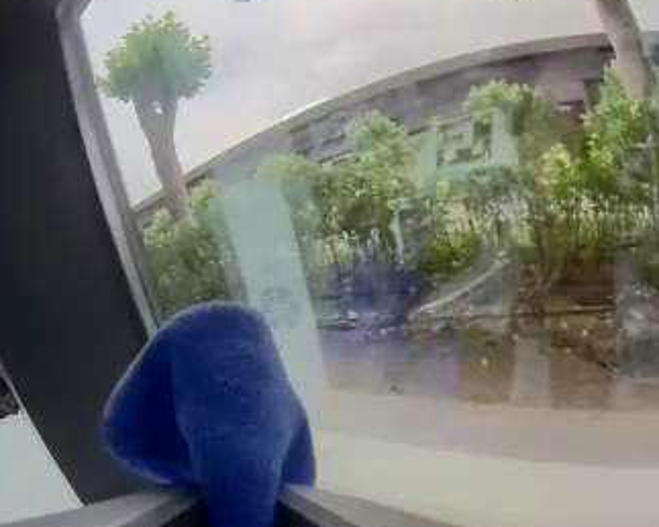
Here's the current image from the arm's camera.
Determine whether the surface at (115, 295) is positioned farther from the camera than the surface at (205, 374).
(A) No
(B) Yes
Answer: (B)
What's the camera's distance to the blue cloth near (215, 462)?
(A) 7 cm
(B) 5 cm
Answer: (A)
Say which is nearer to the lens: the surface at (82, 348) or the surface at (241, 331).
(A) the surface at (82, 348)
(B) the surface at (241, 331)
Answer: (B)
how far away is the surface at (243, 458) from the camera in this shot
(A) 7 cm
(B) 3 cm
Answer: (A)
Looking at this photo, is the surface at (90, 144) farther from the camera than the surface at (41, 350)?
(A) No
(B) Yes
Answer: (B)
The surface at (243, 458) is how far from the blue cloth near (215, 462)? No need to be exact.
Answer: 1 cm
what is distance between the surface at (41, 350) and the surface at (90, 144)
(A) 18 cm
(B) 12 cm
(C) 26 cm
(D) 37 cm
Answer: (A)
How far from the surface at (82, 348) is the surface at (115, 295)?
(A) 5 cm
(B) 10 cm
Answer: (A)
